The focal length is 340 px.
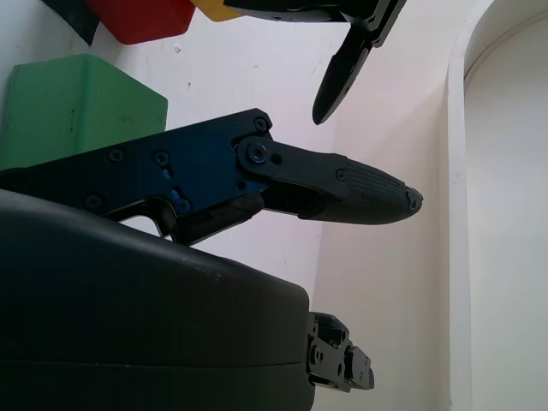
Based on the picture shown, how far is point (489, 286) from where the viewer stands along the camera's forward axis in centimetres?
74.7

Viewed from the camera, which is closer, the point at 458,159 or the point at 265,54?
the point at 265,54

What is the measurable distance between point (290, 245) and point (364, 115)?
591mm

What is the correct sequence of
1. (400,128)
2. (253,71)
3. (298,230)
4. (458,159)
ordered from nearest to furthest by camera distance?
(253,71)
(298,230)
(458,159)
(400,128)

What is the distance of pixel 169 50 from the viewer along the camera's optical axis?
0.784 feet

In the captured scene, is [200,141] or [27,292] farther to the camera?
[200,141]

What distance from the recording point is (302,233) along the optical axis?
0.58 meters

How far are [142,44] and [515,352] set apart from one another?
0.85m

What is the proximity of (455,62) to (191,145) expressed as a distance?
92.6 centimetres

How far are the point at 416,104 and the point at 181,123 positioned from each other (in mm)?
855

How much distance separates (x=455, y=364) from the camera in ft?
1.92

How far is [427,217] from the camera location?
0.81 meters

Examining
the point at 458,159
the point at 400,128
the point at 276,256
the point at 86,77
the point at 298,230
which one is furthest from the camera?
the point at 400,128

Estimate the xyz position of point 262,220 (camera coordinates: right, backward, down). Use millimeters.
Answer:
(-23, -414, 17)

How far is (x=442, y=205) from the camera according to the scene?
768 mm

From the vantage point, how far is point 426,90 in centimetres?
95.4

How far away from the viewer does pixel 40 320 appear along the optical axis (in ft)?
0.15

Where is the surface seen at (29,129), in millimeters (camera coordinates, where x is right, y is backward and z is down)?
(-102, -135, -31)

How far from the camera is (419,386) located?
0.69 meters

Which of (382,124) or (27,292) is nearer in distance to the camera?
(27,292)

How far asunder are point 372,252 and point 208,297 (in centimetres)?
76.7

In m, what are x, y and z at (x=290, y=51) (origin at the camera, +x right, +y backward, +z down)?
(0.013, -0.476, -0.220)
